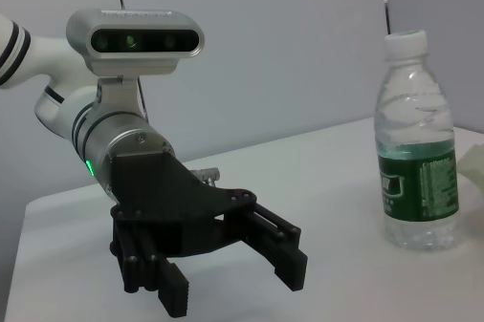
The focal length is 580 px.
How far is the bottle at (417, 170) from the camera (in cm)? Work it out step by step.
Actual size: about 17.6 cm
Edges: (404, 33), (426, 250)
Size in pixels = sqrt((426 - 404)^2 + (250 - 33)^2) = 218 px
Distance = focal length * actual size / size in pixels = 580 * 17.6 / 218 = 46.8 cm
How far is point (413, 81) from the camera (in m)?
0.450
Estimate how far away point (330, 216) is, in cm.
59.0
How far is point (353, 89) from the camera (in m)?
0.931
